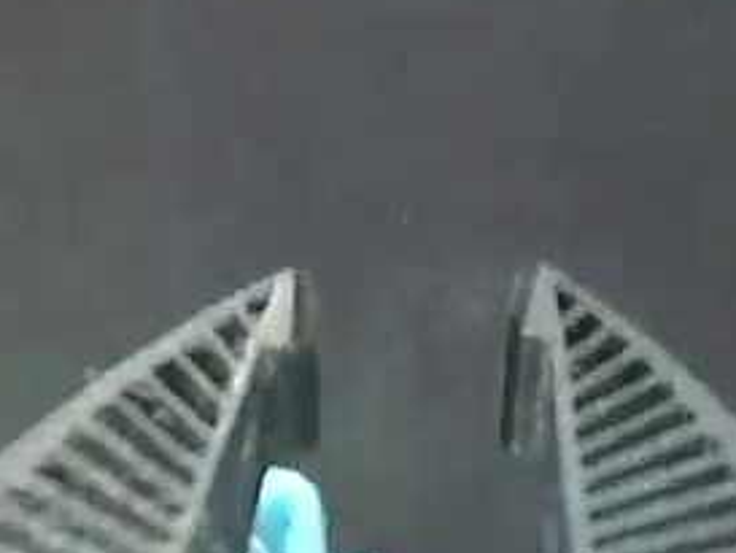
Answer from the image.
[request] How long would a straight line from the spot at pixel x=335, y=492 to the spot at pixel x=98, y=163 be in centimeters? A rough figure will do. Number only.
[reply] 13
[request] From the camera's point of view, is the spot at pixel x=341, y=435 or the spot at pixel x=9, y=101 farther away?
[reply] spot at pixel x=9, y=101
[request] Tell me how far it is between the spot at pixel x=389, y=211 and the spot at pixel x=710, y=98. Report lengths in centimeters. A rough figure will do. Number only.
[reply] 10
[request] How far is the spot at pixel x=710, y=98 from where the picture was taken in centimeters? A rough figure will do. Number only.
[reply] 36
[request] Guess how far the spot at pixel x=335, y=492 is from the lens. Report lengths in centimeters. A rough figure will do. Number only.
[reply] 34
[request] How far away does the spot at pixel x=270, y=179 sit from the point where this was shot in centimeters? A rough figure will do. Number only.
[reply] 38
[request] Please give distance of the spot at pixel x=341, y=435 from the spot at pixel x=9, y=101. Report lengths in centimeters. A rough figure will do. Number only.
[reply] 16
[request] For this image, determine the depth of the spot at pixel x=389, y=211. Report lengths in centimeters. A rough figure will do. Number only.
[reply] 37
